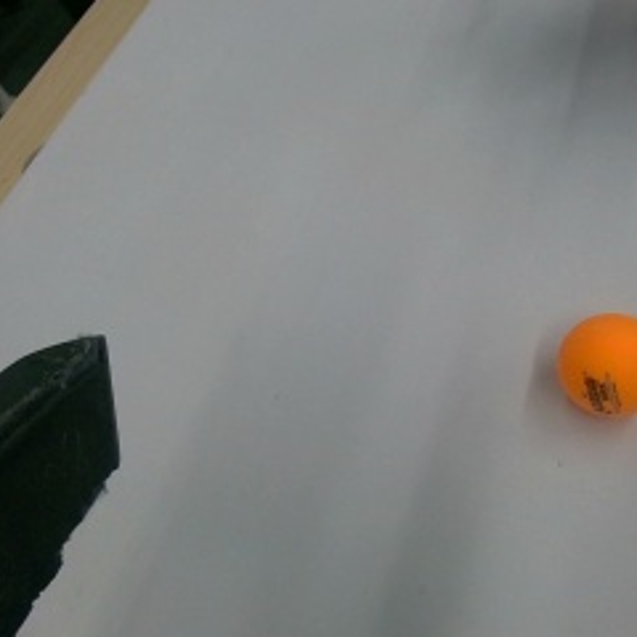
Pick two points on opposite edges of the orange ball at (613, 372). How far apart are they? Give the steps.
Actual span ≈ 3.8 cm
Endpoints: (613, 314), (613, 415)
Apparent span = 415 − 314 = 101 px
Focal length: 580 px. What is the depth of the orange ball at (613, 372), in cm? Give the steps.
Distance = focal length × actual span / apparent span = 580 × 3.8 / 101 = 21.8 cm
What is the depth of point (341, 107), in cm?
36.9
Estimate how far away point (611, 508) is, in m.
0.22
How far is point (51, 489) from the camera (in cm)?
6.7
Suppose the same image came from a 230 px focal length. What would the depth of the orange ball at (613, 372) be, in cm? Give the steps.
Distance = focal length × actual span / apparent span = 230 × 3.8 / 101 = 8.7 cm
